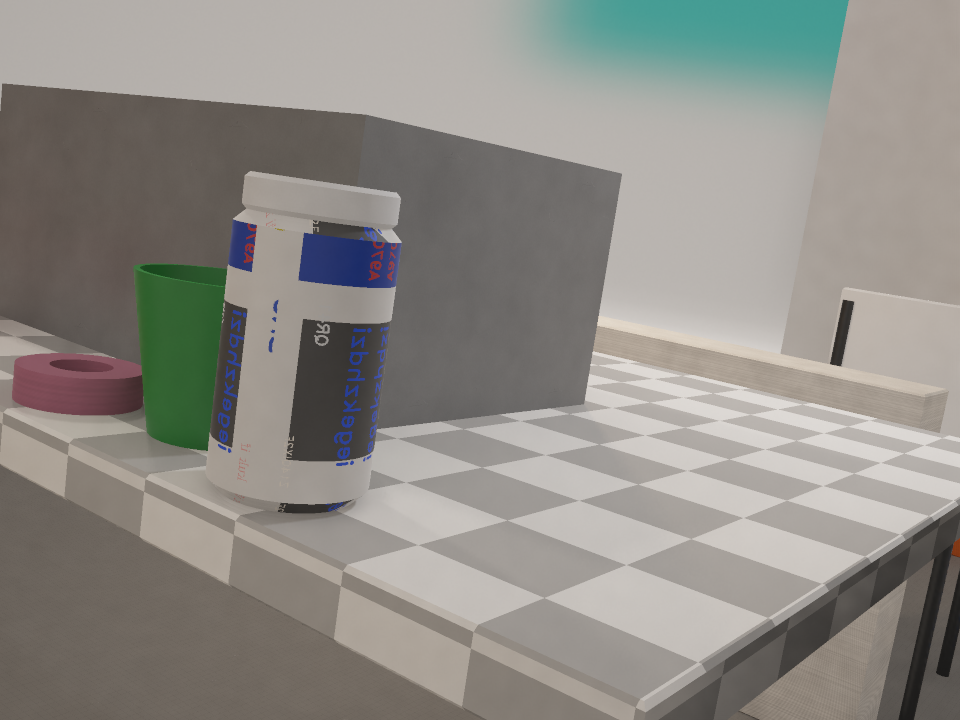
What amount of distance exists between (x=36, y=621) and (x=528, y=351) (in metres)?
1.645

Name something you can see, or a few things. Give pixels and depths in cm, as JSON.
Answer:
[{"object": "jar", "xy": [303, 343], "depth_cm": 39.0}]

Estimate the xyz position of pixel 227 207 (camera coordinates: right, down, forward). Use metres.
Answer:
(-0.147, -0.089, 0.586)

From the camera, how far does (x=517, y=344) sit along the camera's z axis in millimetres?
663

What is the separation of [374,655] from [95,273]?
42.2 cm

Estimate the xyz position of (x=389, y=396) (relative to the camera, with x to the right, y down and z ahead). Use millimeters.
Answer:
(-52, 21, 575)

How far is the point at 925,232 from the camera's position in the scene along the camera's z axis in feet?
14.404

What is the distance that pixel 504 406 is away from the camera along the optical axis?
0.666m

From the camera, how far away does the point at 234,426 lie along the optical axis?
40.1cm

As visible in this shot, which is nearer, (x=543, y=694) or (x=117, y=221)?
(x=543, y=694)

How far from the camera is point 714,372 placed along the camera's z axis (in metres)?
2.018

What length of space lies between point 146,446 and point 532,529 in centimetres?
18.6

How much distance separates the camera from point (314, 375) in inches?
15.48

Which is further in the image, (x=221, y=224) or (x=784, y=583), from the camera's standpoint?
(x=221, y=224)

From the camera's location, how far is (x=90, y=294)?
2.225ft

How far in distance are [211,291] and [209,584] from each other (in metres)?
1.933

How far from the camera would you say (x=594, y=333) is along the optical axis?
73.6cm

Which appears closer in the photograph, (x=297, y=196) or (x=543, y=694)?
(x=543, y=694)
